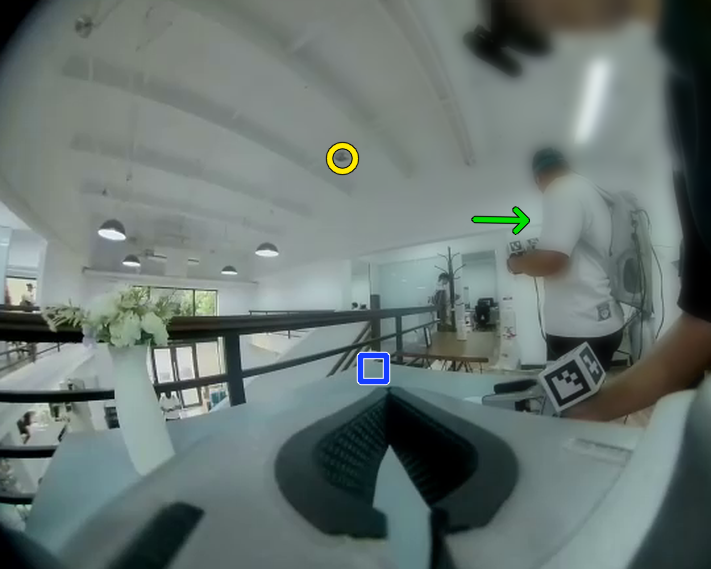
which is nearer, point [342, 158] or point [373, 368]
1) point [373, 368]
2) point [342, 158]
1) point [373, 368]
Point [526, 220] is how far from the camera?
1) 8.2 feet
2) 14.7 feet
1) 8.2 feet
